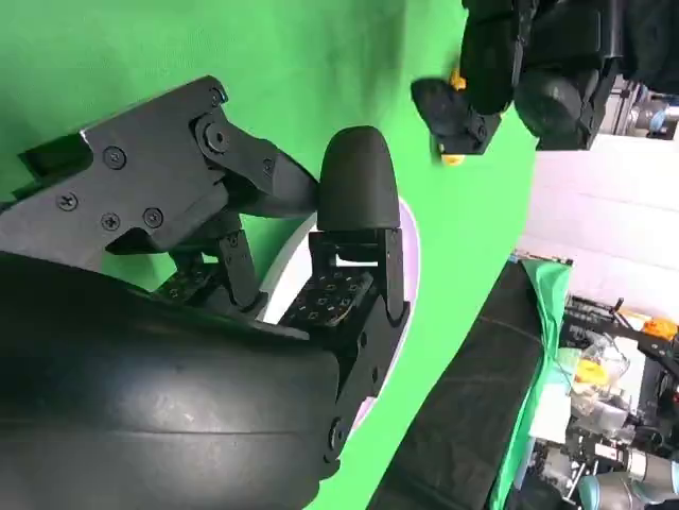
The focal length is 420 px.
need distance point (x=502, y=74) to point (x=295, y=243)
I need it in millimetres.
It comes to 133 mm.
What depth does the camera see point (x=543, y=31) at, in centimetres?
Around 20.6 cm.
